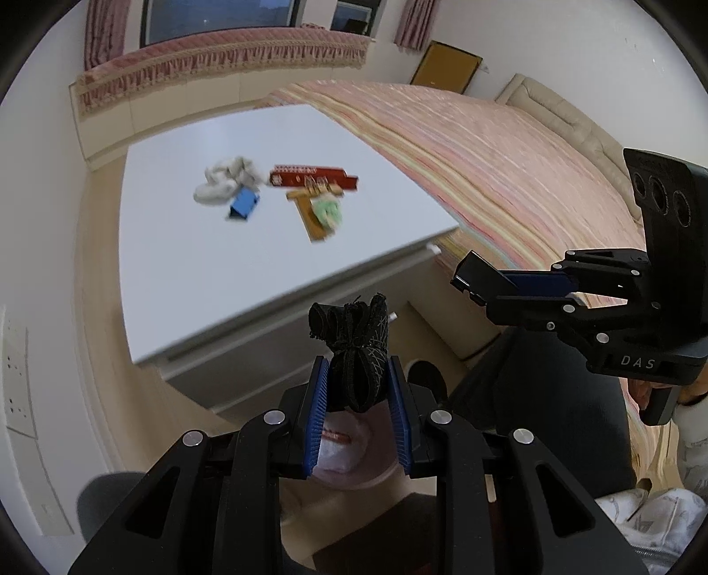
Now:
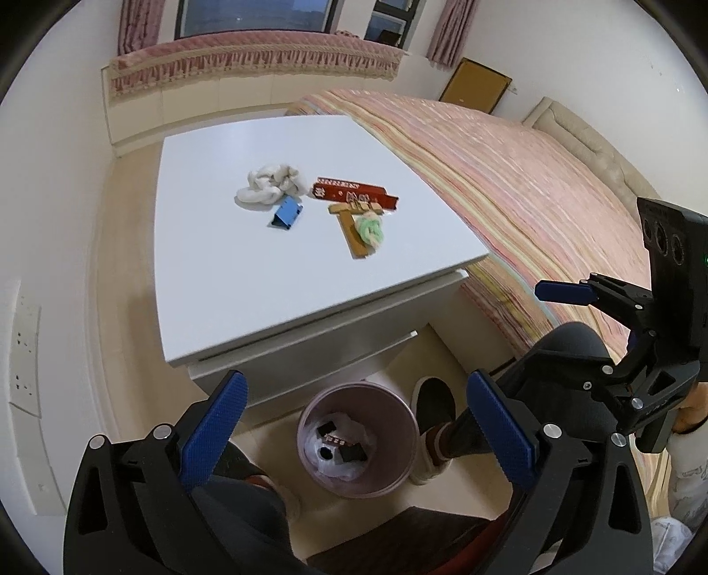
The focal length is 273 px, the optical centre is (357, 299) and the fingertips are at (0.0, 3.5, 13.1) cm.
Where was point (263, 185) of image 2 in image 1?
[219, 180]
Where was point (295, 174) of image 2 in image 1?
[249, 164]
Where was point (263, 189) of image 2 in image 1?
[220, 183]
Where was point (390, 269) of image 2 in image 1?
[351, 249]
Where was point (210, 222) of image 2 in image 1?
[171, 222]
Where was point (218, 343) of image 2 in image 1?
[182, 338]
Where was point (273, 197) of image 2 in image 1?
[230, 190]
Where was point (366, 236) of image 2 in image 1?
[323, 218]
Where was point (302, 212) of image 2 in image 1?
[259, 202]
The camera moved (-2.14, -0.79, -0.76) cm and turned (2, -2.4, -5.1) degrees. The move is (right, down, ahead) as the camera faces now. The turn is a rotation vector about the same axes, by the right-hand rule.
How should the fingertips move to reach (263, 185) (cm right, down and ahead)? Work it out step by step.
In image 1: (219, 180)
Lens distortion: too large to triangulate
Depth: about 23.7 cm
Right of the camera: about -9.1 cm
Down from the camera: about -11.0 cm
Offset = (right, down, depth) - fingertips = (-9.1, -11.0, 23.7) - (0.0, 3.5, 13.1) = (-9.1, -14.5, 10.6) cm
Is that point where the fingertips would close? no
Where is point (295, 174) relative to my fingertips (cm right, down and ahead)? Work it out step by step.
In image 1: (249, 164)
Lens distortion: too large to triangulate
Depth: about 23.7 cm
Right of the camera: about -5.9 cm
Down from the camera: about -12.0 cm
Offset = (right, down, depth) - fingertips = (-5.9, -12.0, 23.7) - (0.0, 3.5, 13.1) = (-5.9, -15.5, 10.6) cm
Is that point where the fingertips would close? no
